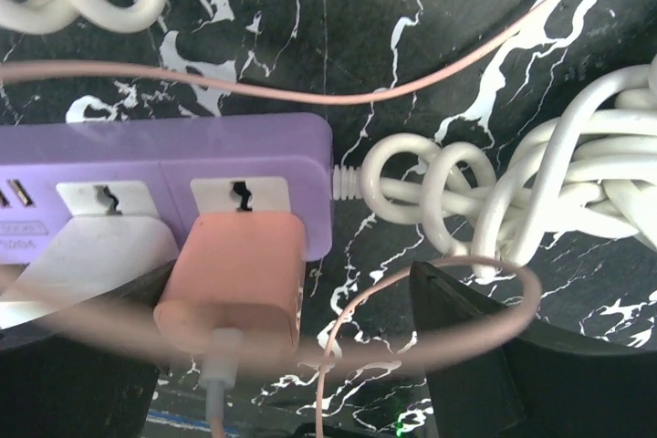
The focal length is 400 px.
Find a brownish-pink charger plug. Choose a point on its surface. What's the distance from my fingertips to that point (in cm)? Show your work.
Where the fingertips would meet: pixel (296, 270), depth ≈ 14.9 cm
Brownish-pink charger plug: pixel (234, 286), depth ≈ 11.2 cm
Ahead = object depth - fingertip depth = 11.2 - 14.9 = -3.7 cm
Right of the fingertips ≈ -1.5 cm
Down from the fingertips ≈ 0.1 cm
Straight-line distance = √(ahead² + right² + down²) = √((-3.7)² + (-1.5)² + 0.1²) = 4.0 cm
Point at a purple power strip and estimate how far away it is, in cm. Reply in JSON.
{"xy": [1, 163], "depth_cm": 13.6}
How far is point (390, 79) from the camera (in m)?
0.140
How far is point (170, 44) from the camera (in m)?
0.135
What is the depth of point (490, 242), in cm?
13.3
